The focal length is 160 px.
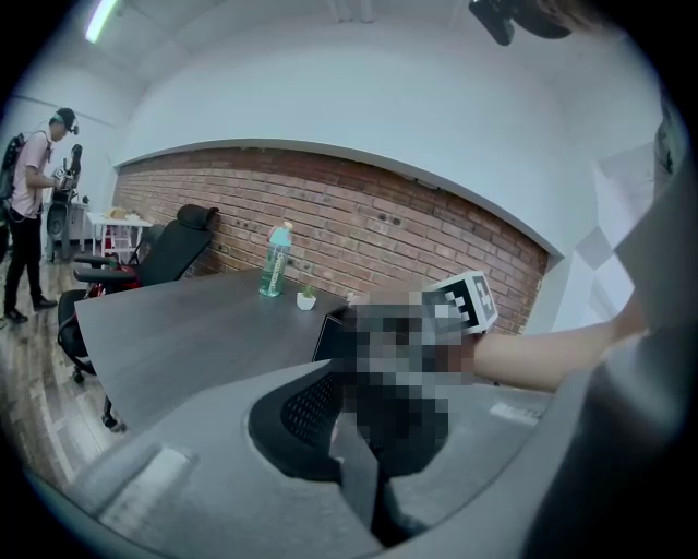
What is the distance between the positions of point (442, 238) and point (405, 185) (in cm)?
33.2

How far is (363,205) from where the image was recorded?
788 mm

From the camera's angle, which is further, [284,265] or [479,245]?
[479,245]

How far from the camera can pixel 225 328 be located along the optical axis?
0.328 meters

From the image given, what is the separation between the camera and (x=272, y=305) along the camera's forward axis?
527 millimetres

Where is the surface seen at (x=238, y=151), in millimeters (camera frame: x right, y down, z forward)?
(-730, -845, 811)

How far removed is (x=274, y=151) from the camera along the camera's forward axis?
79.0 cm

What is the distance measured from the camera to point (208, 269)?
3.113ft

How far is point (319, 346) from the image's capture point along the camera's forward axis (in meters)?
0.323

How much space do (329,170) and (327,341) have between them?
2.742 ft

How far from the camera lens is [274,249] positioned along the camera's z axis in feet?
1.804

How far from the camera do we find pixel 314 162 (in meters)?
0.779

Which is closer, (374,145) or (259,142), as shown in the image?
(374,145)

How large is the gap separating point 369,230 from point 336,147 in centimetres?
42.8

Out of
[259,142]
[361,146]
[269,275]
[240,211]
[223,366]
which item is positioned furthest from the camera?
[240,211]

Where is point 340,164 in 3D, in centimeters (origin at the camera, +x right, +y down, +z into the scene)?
(-3.8, -60.0, 76.6)

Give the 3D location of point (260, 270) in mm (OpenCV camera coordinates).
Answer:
(-491, -43, 855)

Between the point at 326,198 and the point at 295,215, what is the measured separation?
0.638ft

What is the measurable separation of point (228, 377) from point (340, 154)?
920 millimetres

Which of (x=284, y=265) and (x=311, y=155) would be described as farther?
(x=311, y=155)

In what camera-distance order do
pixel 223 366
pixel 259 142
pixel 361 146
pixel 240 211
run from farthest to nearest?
pixel 240 211 → pixel 259 142 → pixel 361 146 → pixel 223 366

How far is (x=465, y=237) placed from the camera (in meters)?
0.747

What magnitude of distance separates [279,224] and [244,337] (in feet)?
2.277
